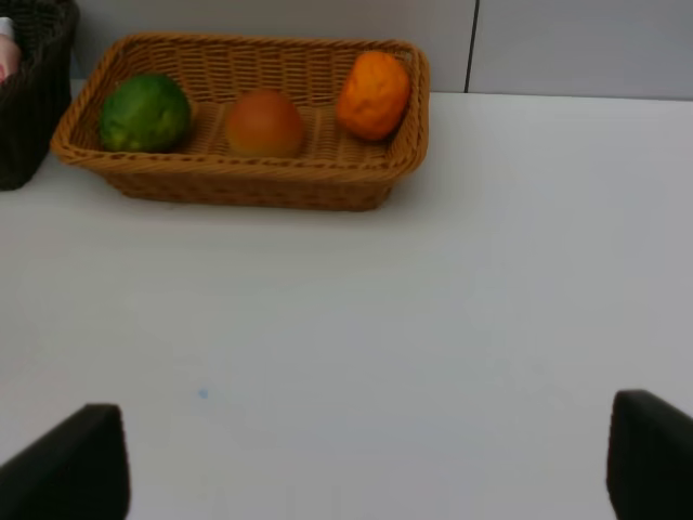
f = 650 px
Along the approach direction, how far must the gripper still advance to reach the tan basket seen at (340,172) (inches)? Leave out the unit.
15.1
